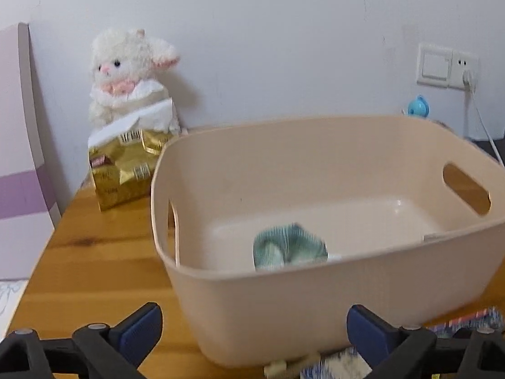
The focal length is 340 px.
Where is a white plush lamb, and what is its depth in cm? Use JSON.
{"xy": [128, 77], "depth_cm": 45.5}
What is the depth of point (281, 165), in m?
0.346
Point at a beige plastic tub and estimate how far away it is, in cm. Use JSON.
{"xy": [346, 294], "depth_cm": 18.6}
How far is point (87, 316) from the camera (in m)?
0.281
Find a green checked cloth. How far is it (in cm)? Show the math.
Pixel: (288, 247)
Opposite edges: (253, 251), (321, 240)
Size in the image = √((321 − 253)² + (251 − 240)²) = 69 px
Real size ≈ 5.3 cm
Distance = focal length × real size / size in the image = 340 × 5.3 / 69 = 26.1 cm
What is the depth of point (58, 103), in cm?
55.4
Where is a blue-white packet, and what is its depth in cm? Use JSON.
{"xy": [335, 374], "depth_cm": 20.9}
